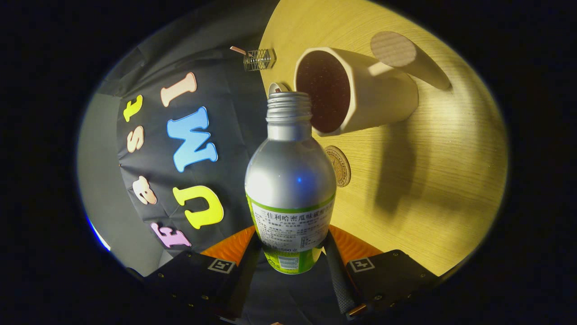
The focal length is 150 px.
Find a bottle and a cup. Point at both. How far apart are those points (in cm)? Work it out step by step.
Bottle: at (289, 178), depth ≈ 7.8 cm
Cup: at (363, 93), depth ≈ 7.0 cm
Difference across the image ≈ 7.2 cm
Depth difference = 7.8 − 7.0 = 0.8 cm
Straight-line distance = √(difference across the image² + depth difference²) = √(7.2² + 0.8²) = 7.2 cm
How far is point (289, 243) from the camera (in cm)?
9.5
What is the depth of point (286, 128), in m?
0.08
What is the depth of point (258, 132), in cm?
71.2
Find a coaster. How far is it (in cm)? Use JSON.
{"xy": [337, 157], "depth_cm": 30.4}
